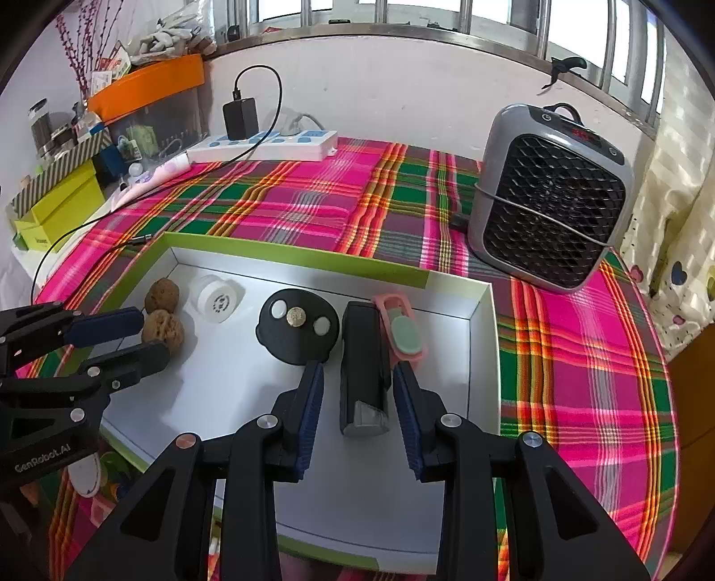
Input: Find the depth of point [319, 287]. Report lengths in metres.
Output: 0.176
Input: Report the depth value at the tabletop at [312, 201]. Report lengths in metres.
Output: 0.259
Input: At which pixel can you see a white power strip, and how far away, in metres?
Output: [264, 145], 0.330 meters
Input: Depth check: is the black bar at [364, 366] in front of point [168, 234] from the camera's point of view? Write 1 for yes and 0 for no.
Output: 1
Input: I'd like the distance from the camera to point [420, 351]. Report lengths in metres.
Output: 0.133
